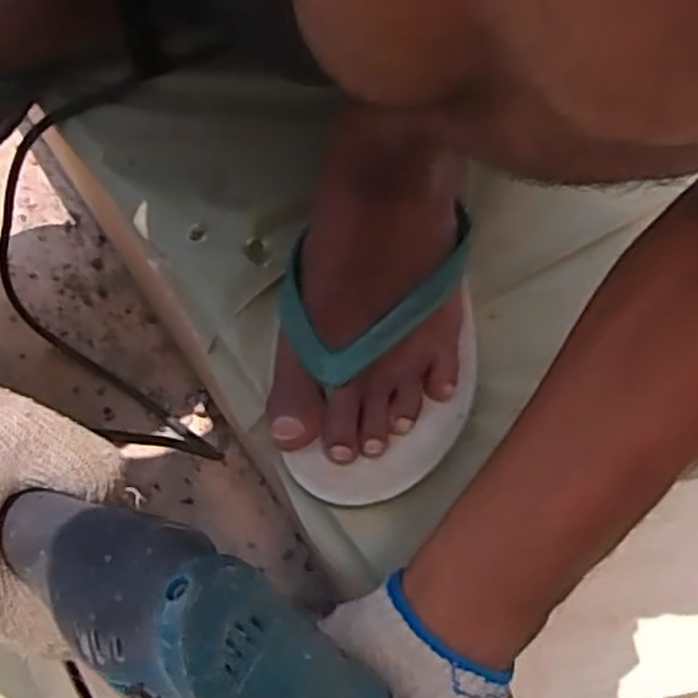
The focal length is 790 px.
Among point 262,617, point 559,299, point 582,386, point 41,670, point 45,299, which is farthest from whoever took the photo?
point 45,299

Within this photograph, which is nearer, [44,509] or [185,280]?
[44,509]

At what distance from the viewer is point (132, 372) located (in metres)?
0.71

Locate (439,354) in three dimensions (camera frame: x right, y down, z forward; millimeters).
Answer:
(51, 3, 462)

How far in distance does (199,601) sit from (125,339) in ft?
1.68

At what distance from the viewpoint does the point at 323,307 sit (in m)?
0.45

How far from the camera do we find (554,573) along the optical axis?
13.81 inches

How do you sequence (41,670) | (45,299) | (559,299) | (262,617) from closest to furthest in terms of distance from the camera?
(262,617) < (41,670) < (559,299) < (45,299)

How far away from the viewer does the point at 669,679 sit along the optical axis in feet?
1.37

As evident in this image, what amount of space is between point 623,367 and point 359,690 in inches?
6.70

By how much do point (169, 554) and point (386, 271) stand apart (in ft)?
0.76

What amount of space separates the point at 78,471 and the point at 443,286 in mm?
250

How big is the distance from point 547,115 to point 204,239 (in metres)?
0.37

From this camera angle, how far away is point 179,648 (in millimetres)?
237

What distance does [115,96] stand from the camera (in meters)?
0.55

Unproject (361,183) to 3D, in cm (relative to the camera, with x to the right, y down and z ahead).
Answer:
(0.6, -9.3, 44.5)

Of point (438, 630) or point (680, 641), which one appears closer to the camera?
point (438, 630)

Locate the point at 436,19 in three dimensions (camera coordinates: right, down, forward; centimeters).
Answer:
(1.5, -5.7, 13.9)

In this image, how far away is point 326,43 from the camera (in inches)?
6.47

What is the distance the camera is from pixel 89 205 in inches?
29.90

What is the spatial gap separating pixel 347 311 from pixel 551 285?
13.2 cm

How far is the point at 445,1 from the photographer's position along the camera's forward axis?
13.2cm

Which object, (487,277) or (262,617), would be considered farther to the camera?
(487,277)
